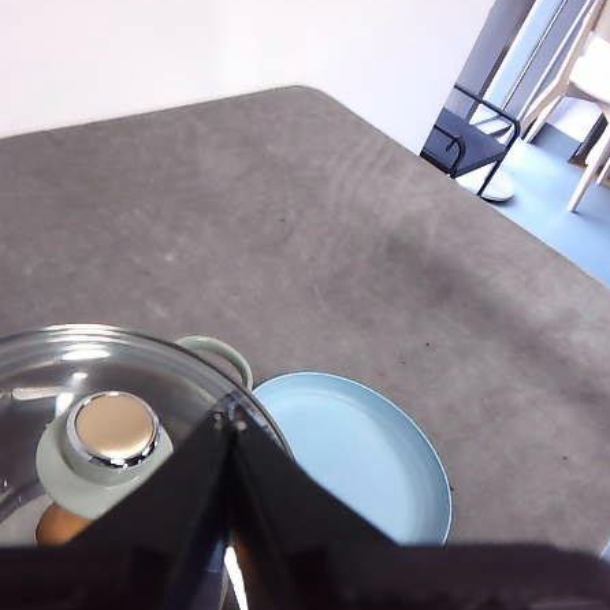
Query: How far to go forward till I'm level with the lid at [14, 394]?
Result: Approximately 24.3 centimeters
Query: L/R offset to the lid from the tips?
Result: Left 14.0 centimeters
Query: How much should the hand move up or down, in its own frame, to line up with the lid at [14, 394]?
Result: Down 12.8 centimeters
